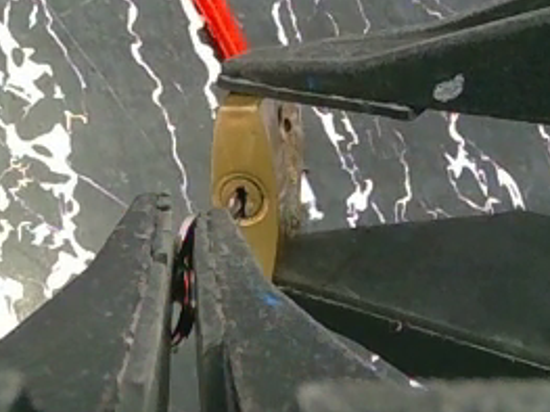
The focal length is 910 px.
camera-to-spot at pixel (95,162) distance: 37.6 centimeters
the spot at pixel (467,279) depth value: 17.8 centimeters
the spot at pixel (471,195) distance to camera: 51.1 centimeters
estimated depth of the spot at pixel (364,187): 46.4 centimeters
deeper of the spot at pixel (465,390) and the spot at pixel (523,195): The spot at pixel (523,195)
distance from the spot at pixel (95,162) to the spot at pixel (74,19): 6.8 centimeters
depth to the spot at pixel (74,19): 39.3 centimeters
